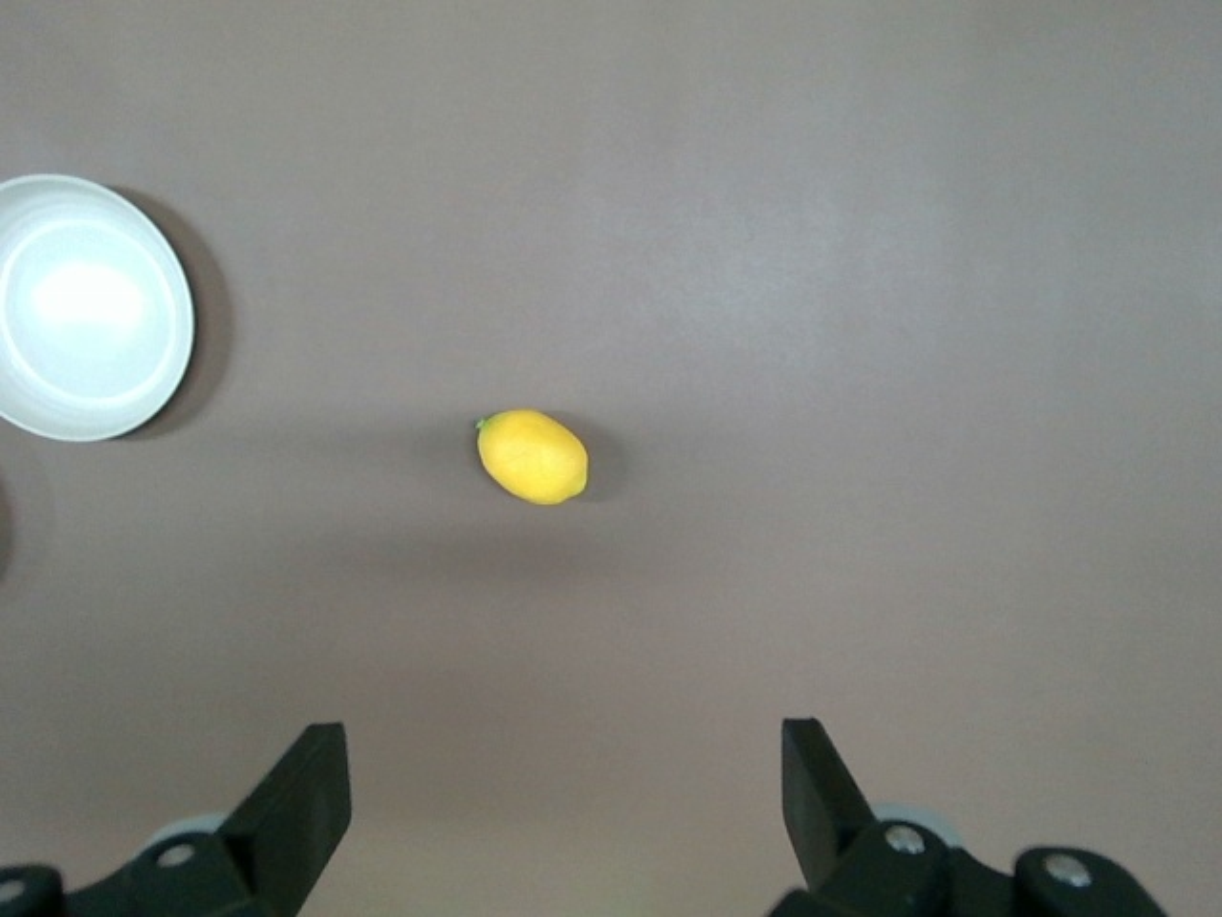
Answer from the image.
**Question:** If a spotlight crossed the photo starting at the left edge, would it light the beige-pink plate at column 84, row 306 before or after lighting the centre?
**Answer:** before

**Question:** Moving sideways at a steady speed, the beige-pink plate at column 84, row 306 would exit the picture quickest by heading which way, left or right?
**Answer:** left

